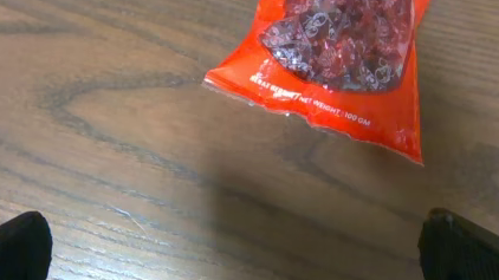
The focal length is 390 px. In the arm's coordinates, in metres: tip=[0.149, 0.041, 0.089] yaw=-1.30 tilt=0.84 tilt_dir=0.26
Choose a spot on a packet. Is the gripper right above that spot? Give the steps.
Packet: pixel (321, 65)
Going straight down, the gripper lands at: (231, 252)
Gap right in the picture ≈ 0.045 m
Gap up in the picture ≈ 0.086 m
Picture right, in the arm's axes = (cos(yaw), sin(yaw)) = (cos(-1.30), sin(-1.30)) = (0.267, -0.964)
Picture up, in the arm's axes = (-sin(yaw), cos(yaw)) = (0.964, 0.267)
Move = gap right * picture right + gap up * picture up = 0.045 * (0.267, -0.964) + 0.086 * (0.964, 0.267) = (0.095, -0.020) m
New position = tip + move = (0.149, 0.041) + (0.095, -0.020) = (0.244, 0.021) m
Distance to move = sqrt(0.095^2 + (-0.020)^2) = 0.097 m
Lined up (within 0.02 m)? 0.097 >= 0.02, so no
